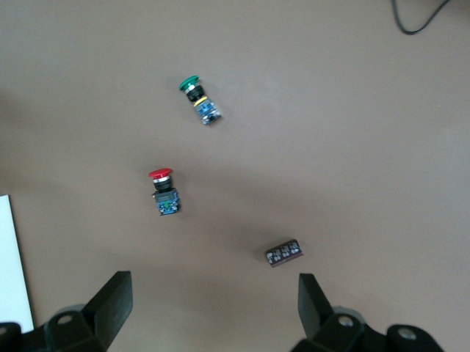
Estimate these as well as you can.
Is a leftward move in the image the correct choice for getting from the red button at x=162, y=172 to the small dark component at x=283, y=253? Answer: No.
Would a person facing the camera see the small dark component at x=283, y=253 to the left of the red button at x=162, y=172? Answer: Yes.
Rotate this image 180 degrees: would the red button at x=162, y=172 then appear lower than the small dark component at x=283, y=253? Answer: Yes.
